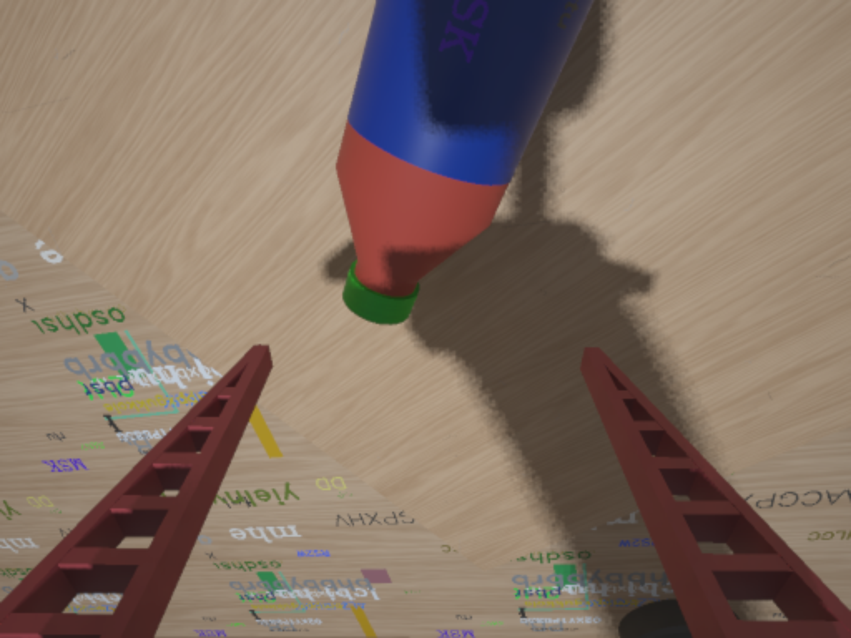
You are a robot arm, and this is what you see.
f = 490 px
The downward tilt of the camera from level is 57°.
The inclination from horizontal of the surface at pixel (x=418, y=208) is 5°.
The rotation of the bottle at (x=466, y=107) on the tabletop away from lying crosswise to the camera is 71°.
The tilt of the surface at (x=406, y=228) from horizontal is 26°.
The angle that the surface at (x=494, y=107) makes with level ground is 26°.
